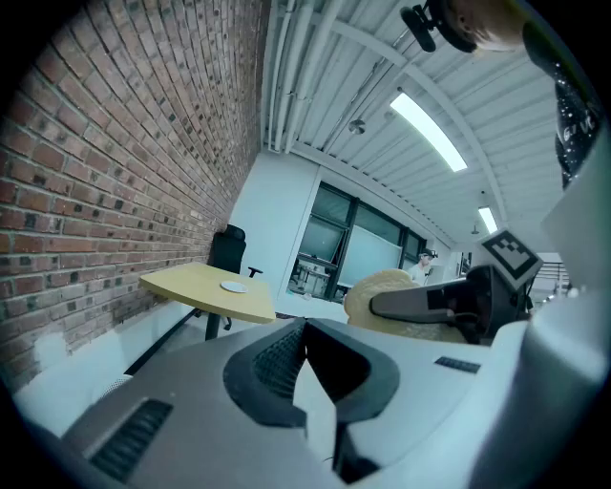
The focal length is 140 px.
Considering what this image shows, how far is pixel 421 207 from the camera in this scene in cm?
285.2

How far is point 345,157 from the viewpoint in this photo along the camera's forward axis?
7.557 feet

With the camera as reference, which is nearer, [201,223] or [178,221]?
[178,221]

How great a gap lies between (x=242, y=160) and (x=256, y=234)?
1063 millimetres

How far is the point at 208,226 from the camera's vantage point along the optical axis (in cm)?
139.1

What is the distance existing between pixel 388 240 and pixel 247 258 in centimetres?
320.5

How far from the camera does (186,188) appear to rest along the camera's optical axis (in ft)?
2.658

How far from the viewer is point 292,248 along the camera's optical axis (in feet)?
7.484

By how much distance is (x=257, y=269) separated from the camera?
194.0 cm

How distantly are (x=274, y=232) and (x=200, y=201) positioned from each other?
124.0 centimetres

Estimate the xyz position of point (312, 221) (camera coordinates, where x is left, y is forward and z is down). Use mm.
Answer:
(-139, 2748, -469)

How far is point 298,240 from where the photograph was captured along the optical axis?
2.305 m

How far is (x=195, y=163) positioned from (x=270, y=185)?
4.884ft

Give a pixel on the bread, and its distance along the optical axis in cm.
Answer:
[388,287], 15.1 cm

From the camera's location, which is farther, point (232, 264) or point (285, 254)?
point (285, 254)

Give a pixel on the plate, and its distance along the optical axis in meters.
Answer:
[233,287], 0.723 meters

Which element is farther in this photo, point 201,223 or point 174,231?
point 201,223

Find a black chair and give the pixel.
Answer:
(227, 249)

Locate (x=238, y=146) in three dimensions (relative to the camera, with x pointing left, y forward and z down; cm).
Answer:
(73.9, 132.2, -108.9)

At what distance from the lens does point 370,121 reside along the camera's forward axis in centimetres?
144.6
